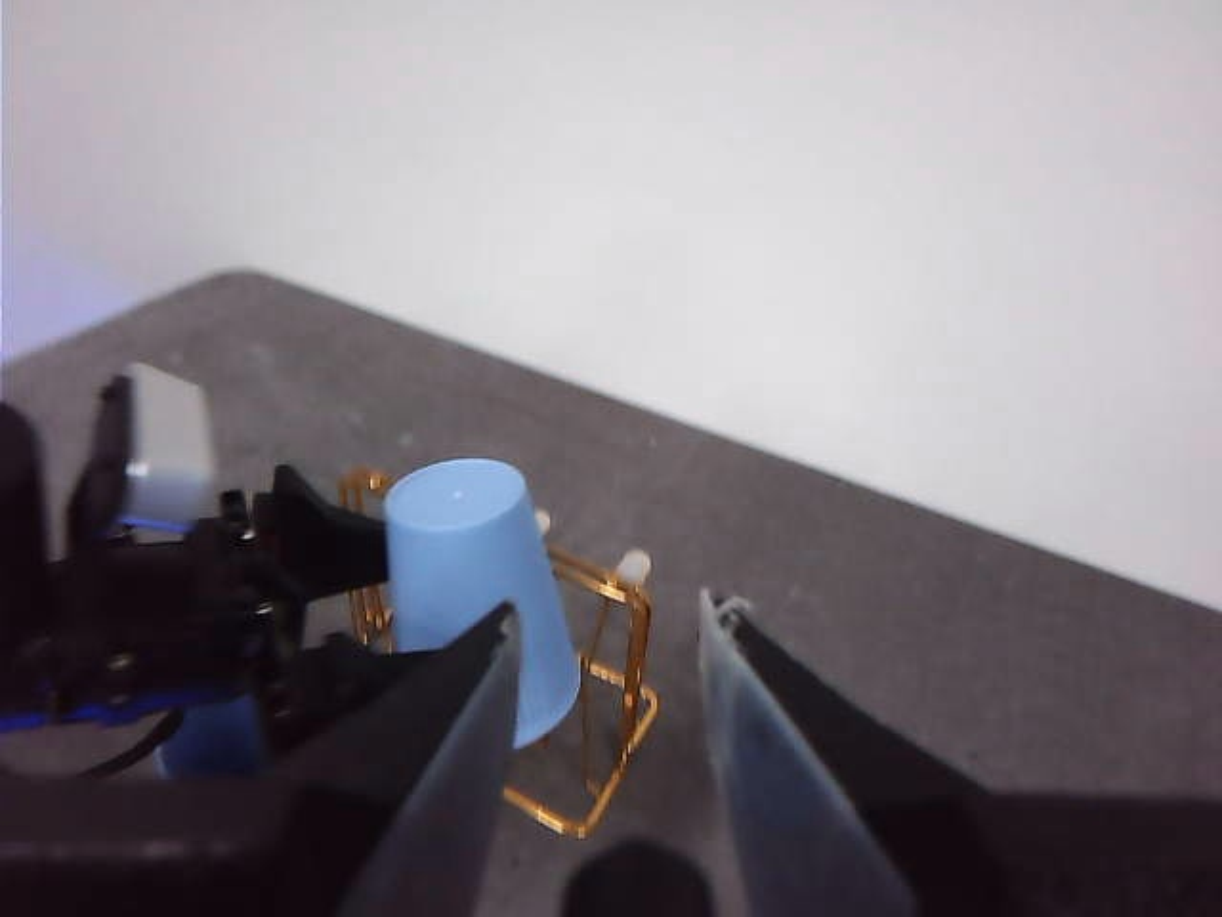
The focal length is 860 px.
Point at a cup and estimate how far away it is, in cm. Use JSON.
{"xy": [464, 543], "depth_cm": 32.2}
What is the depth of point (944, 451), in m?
0.85
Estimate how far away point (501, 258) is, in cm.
94.8
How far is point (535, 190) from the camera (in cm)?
88.2
